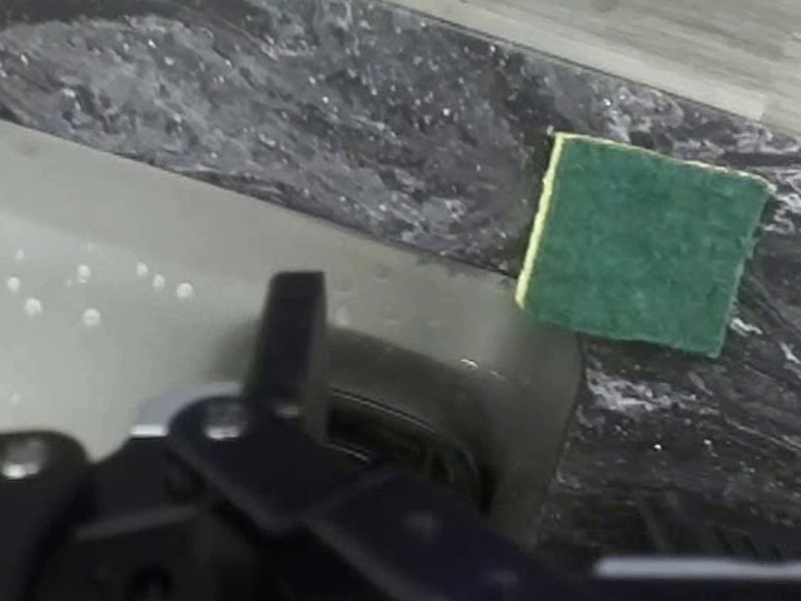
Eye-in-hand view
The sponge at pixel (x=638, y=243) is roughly 8.1cm across.
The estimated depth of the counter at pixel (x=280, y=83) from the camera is 41.9cm.
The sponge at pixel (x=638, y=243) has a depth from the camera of 41.8cm.
